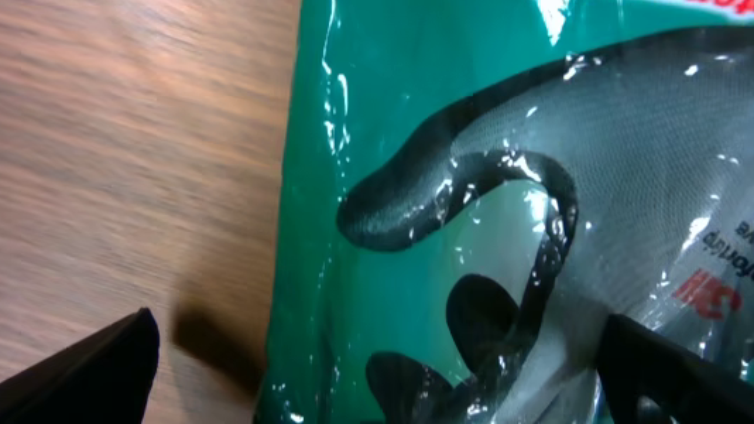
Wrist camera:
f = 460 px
**What lateral offset separates the teal packet at (559, 167) from the gripper's fingertips? Use a full sentence.**
The left/right displacement of the teal packet at (559, 167) relative to the tool tip is 3.7 cm to the right.

**Forward distance along the approach axis, fingertips to the teal packet at (559, 167)? Use a full sentence.**
In the gripper's forward direction, the gap from the tips to the teal packet at (559, 167) measures 1.3 cm.

**In the wrist camera's image, what's the vertical gap between the teal packet at (559, 167) and the gripper's pointing direction? Use a full sentence.**
Seen from the wrist camera, the teal packet at (559, 167) sits off the gripper axis vertically, at 3.2 cm up.

